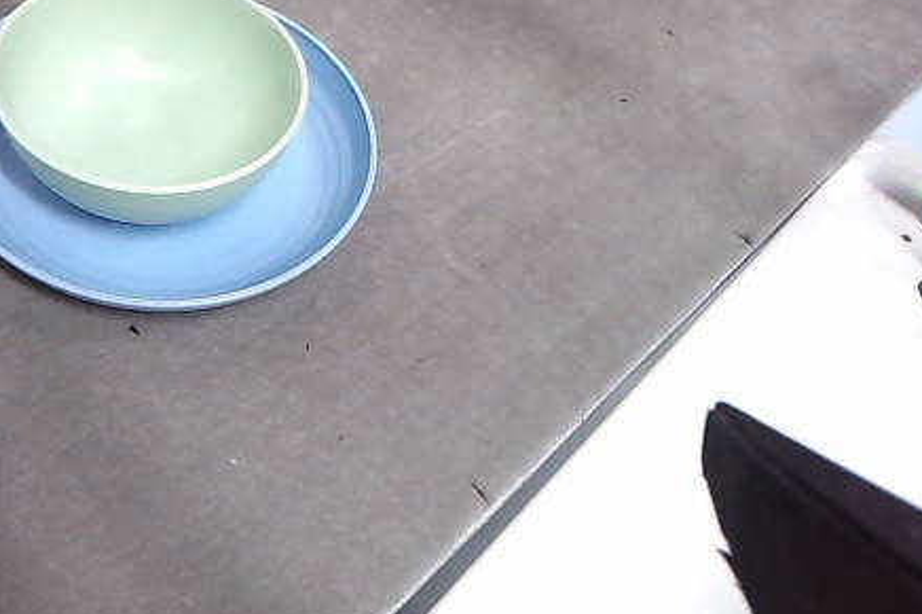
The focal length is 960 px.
1. Suppose a robot must pull the green bowl at (146,87), not push it, so it lines up with the image centre. Which side of the green bowl at (146,87) should the gripper hold, left or right?
A) right
B) left
A)
2. To protect a centred gripper from the blue plate at (235,255), on which side should a bumper pad go, left or right?
A) right
B) left
B)
3. Relative to the blue plate at (235,255), is steering to the right a move toward or away from it?
A) toward
B) away from
B)
4. If this photo were printed as a transparency, would the green bowl at (146,87) appear on the right or left when viewed face-down?
A) right
B) left
A)
